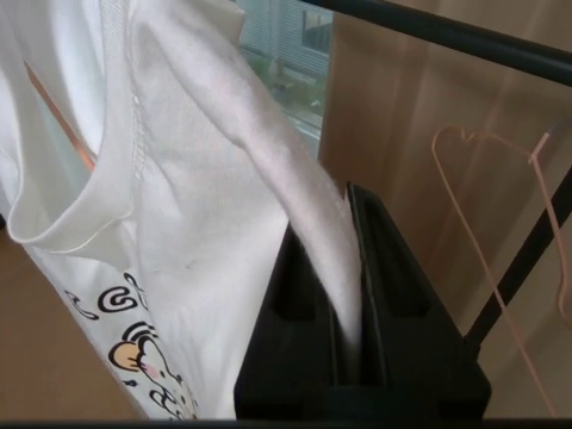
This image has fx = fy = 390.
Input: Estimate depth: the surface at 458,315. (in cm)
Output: 75.3 centimeters.
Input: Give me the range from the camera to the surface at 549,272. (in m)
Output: 0.593 meters.
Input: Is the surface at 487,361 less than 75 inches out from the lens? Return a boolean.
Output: True
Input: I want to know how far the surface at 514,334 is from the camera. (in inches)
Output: 28.7 inches.
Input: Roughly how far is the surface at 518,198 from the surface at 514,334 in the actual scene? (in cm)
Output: 33.0 centimeters.
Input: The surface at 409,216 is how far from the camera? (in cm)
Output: 70.4 centimeters.
